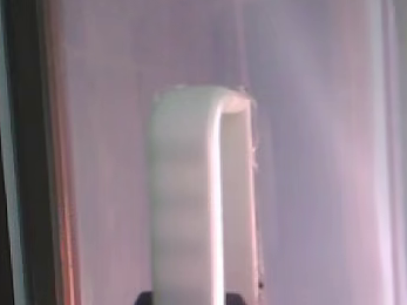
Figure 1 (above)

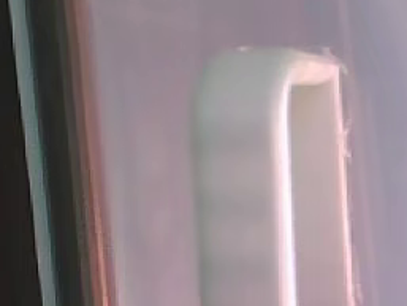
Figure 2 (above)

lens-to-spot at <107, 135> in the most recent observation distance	0.294 meters
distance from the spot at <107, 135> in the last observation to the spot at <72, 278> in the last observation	0.056 meters
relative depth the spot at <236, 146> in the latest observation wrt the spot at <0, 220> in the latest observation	-0.216 meters
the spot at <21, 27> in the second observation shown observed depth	0.305 meters
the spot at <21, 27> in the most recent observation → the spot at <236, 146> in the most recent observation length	0.228 meters
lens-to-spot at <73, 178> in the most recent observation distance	0.300 meters
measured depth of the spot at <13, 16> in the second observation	0.307 meters
